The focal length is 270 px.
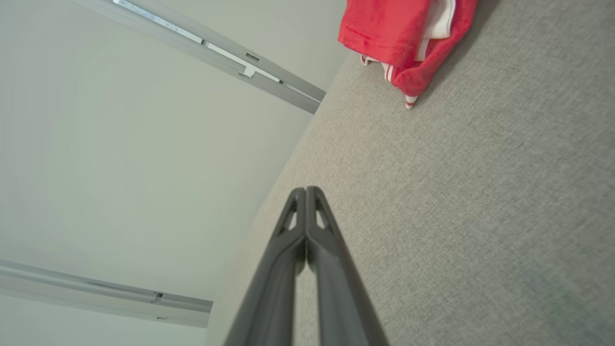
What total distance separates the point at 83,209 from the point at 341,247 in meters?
1.06

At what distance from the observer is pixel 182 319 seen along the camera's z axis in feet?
3.40

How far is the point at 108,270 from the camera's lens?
0.98m

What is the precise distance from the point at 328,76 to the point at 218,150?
0.39 meters

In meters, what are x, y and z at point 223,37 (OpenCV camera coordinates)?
(-0.210, -0.339, 0.652)

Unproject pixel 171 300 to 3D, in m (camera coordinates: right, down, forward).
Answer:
(-0.579, 0.540, 1.095)

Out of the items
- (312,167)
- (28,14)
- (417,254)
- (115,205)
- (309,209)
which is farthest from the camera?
(115,205)

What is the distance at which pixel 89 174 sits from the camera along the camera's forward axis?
2.522 ft

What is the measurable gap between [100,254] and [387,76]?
1.15m

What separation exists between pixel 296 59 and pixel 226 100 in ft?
0.73

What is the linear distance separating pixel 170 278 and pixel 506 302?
1.20m

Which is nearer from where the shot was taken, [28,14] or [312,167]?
[312,167]

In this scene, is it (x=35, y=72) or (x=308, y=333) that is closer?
(x=308, y=333)

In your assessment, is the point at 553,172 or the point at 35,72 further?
the point at 35,72

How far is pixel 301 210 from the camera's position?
0.09 meters

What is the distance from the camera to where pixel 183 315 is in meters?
1.05

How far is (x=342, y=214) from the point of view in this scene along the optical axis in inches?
10.44

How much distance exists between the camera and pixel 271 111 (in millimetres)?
773

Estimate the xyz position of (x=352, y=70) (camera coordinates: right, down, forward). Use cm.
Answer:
(6.1, -14.3, 37.3)

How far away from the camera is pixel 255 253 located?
467 mm

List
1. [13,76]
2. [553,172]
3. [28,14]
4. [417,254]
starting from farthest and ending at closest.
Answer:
[13,76]
[28,14]
[417,254]
[553,172]

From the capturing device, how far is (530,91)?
0.15 m

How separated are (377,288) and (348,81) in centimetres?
27.1
